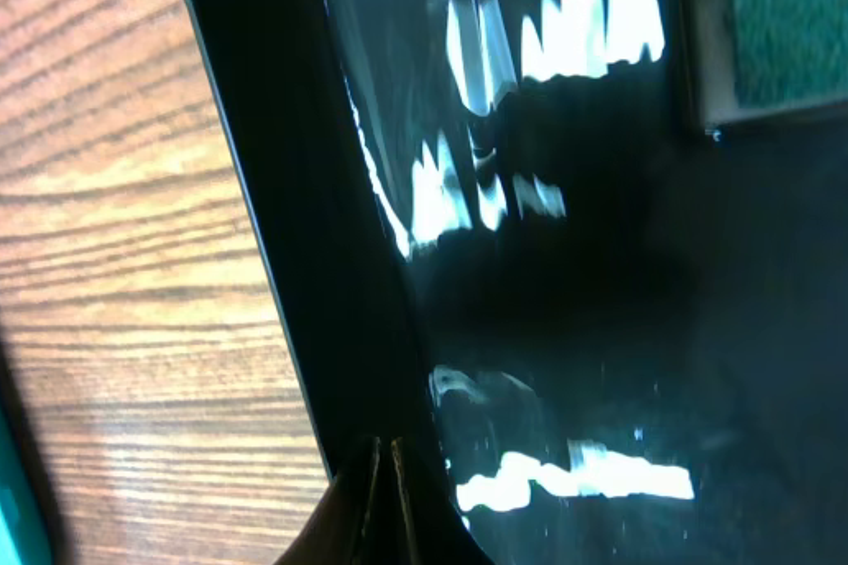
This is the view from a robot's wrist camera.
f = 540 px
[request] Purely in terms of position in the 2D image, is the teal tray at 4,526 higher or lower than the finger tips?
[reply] Lower.
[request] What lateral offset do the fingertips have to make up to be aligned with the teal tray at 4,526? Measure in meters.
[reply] 0.124 metres left.
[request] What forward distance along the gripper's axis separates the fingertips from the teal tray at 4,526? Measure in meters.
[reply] 0.049 metres.
